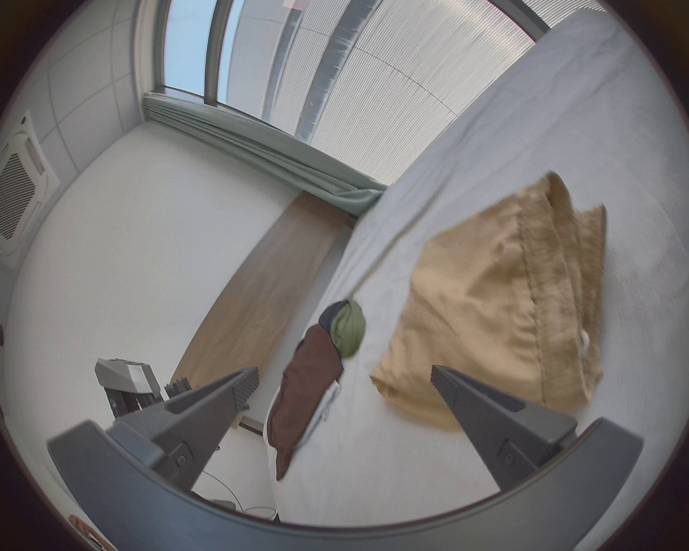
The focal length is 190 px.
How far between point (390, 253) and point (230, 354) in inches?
33.38

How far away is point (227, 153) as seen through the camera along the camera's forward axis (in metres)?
1.193

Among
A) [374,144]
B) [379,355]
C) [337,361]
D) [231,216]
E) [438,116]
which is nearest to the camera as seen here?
[379,355]

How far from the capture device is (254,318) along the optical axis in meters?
0.876

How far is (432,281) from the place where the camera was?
0.217 m

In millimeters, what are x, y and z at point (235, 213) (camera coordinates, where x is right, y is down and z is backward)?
(-701, -406, -1068)

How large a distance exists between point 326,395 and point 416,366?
290mm

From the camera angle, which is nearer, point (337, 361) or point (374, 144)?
point (337, 361)

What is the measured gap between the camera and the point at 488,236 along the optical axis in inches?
6.57

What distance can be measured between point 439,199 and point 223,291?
101.1 cm

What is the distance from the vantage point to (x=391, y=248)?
0.512m

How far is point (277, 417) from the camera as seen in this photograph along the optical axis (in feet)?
1.404

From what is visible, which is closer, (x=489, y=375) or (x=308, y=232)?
(x=489, y=375)

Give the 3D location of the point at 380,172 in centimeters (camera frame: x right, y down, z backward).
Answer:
(23.4, -65.1, -106.6)

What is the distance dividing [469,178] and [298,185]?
1106mm

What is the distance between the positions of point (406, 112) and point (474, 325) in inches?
42.83

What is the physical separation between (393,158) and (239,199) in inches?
40.38

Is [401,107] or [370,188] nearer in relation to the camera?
[401,107]

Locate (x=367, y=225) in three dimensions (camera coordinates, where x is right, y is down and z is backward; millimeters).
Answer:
(129, -277, -991)

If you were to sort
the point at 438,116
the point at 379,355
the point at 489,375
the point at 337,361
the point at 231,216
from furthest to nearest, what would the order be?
the point at 231,216 > the point at 438,116 > the point at 337,361 > the point at 379,355 > the point at 489,375

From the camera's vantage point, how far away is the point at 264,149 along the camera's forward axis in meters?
1.045

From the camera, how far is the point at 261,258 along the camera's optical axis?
1002mm

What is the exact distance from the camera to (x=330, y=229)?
1.255 m
